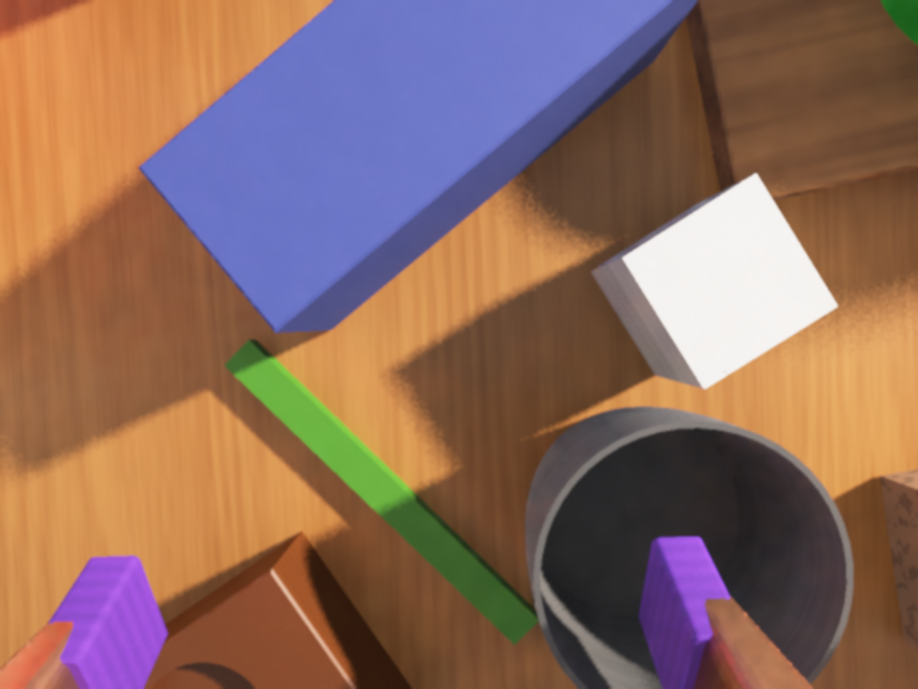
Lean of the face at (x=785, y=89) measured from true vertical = 90 degrees
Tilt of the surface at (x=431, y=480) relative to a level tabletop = 0 degrees
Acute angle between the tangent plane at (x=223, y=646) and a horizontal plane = 0 degrees
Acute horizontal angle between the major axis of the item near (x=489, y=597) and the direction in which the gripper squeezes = 46 degrees
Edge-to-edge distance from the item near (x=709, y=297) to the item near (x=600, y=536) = 5 millimetres
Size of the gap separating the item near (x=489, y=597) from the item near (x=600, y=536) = 8 millimetres
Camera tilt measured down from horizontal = 88 degrees
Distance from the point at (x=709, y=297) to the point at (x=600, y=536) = 60 millimetres
